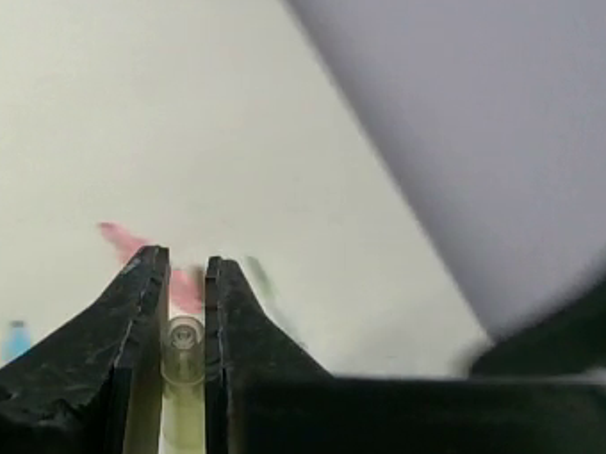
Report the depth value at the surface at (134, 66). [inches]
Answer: Approximately 29 in
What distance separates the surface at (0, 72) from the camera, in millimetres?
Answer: Approximately 623 mm
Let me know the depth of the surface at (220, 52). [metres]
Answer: Approximately 0.82 m
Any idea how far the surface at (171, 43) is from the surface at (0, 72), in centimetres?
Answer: Approximately 21 cm
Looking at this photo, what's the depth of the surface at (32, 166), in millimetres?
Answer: Approximately 602 mm
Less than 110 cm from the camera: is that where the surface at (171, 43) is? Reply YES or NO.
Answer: YES
